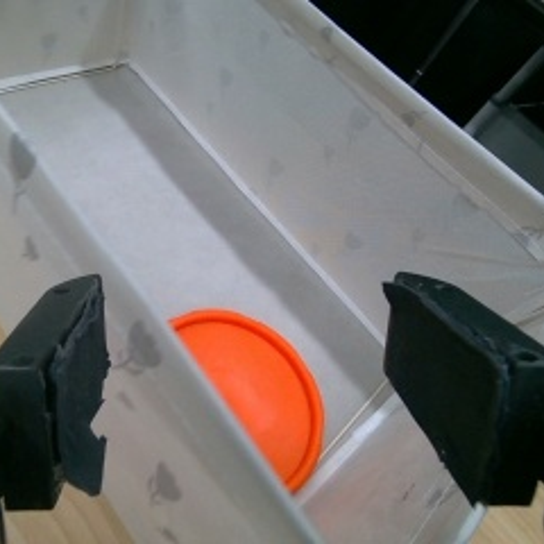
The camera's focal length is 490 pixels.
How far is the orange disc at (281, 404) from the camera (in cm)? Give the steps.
Physical size ≈ 13.8 cm
Endpoints: (211, 308), (319, 456)
Size in pixels = √((319 - 211)² + (456 - 308)²) = 183 px
Depth = focal length · physical size / size in pixels = 490 · 13.8 / 183 = 37.0 cm
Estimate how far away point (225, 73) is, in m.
0.475
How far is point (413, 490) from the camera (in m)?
0.239
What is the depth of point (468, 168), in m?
0.342
